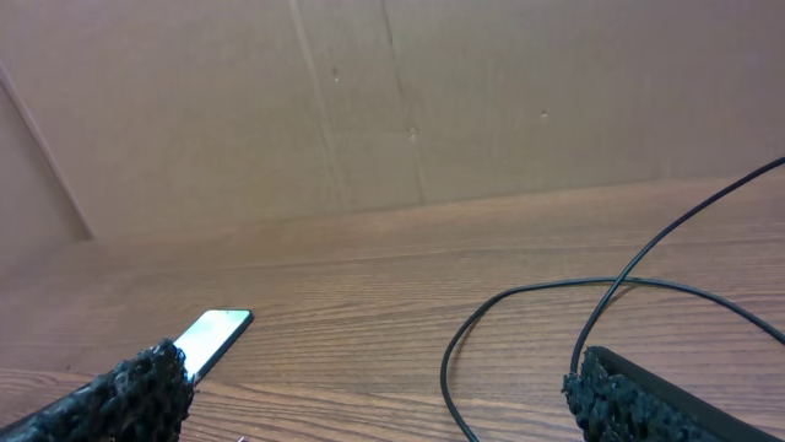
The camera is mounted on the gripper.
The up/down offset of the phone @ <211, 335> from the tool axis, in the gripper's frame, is 9.2 inches down.
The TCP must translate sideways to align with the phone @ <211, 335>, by 7.9 inches left.
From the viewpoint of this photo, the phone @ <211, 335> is 17.5 inches away.
